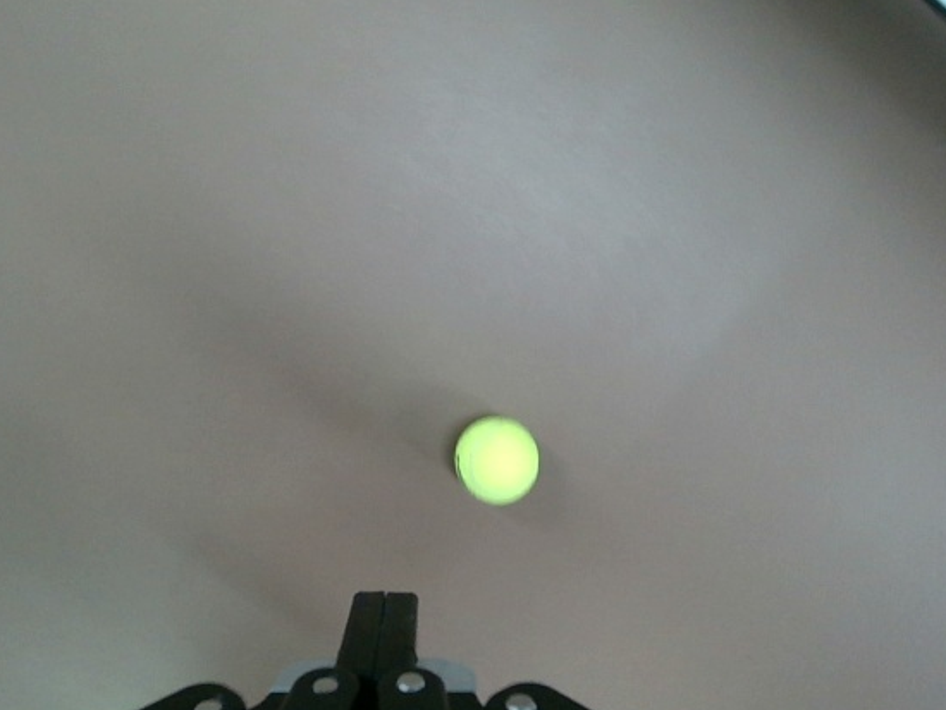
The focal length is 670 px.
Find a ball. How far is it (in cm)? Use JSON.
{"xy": [496, 459], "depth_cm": 47.8}
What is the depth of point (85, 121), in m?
0.457
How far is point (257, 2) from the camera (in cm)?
43.6
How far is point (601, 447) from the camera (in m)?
0.503
